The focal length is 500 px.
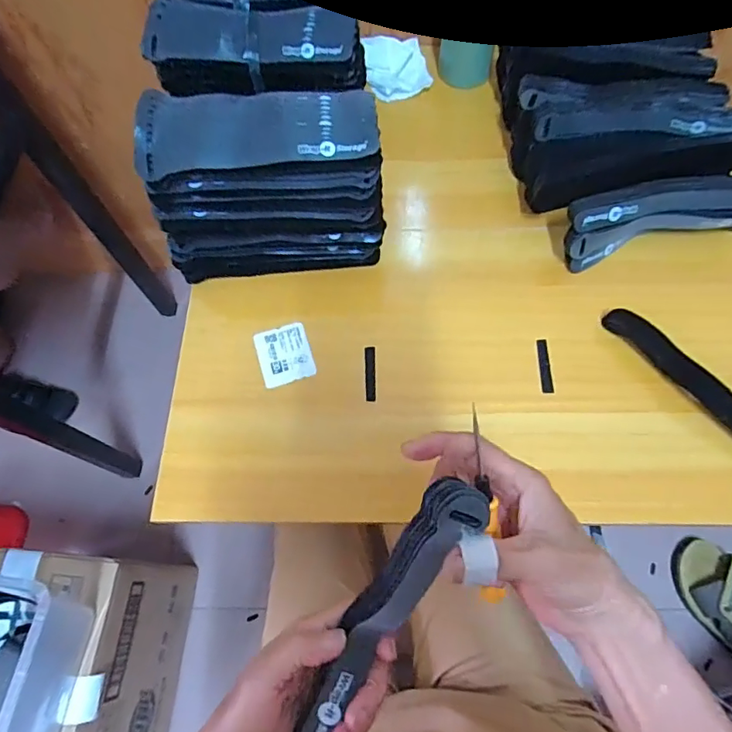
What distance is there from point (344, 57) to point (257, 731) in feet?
1.768

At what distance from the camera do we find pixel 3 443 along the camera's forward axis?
1.035 metres

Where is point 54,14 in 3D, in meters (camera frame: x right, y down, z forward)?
(-0.382, -0.432, 0.609)

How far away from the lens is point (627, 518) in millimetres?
450

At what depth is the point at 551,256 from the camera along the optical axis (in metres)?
0.508

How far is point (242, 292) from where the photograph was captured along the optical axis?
503mm

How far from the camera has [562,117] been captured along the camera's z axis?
482 millimetres

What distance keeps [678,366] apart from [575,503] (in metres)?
0.153

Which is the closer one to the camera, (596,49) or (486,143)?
(596,49)

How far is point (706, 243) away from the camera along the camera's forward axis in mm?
555

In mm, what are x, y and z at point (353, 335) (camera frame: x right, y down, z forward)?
(-12, -30, 480)

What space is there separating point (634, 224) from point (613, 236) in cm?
2.1

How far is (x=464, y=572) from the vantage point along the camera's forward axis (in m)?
0.242

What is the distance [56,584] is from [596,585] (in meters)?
0.620

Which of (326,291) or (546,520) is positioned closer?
(546,520)

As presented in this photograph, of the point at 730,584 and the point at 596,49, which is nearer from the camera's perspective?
the point at 596,49

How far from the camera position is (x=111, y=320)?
3.560 ft

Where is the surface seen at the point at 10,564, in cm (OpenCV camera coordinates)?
(-43.8, 24.5, 61.2)

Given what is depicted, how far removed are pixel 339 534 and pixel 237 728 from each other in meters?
0.200

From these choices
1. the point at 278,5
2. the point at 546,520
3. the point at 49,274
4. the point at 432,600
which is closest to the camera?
the point at 546,520

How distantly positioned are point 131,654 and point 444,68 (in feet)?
2.776

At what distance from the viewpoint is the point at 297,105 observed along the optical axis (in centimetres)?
43.1

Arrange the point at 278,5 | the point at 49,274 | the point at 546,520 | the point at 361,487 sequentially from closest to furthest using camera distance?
1. the point at 546,520
2. the point at 361,487
3. the point at 278,5
4. the point at 49,274
